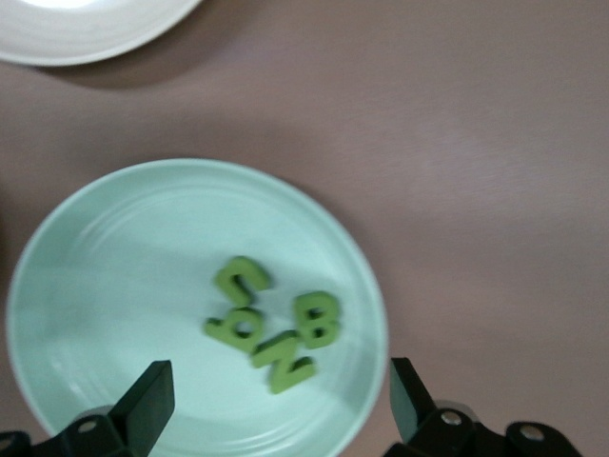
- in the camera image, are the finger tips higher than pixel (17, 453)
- Yes
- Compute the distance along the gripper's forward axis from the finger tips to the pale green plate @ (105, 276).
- Around 50 millimetres
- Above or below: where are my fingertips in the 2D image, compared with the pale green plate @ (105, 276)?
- Below
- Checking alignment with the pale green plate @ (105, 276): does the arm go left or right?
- Left
